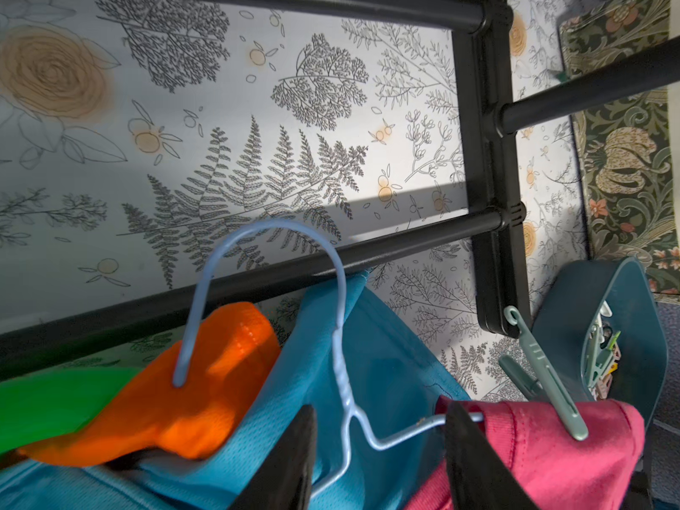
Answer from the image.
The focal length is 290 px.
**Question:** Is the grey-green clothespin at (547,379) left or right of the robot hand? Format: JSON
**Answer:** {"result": "right"}

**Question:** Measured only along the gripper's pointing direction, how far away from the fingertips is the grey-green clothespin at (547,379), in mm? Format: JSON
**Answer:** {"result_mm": 63}

